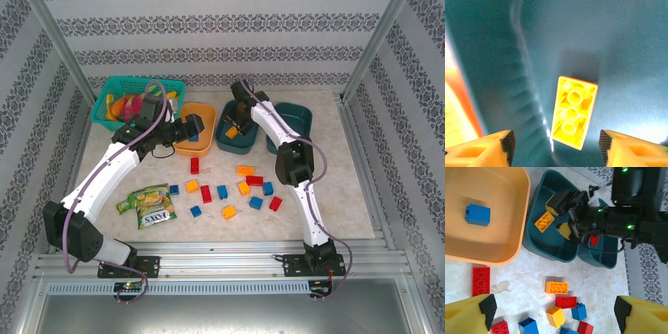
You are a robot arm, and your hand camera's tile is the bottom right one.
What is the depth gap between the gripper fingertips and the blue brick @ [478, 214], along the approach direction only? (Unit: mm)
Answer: approx. 207 millimeters
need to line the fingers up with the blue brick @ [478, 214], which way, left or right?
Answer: left
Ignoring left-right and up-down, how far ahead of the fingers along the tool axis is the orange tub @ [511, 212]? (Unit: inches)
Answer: approx. 11.3 inches
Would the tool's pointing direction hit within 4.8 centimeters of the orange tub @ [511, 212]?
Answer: no
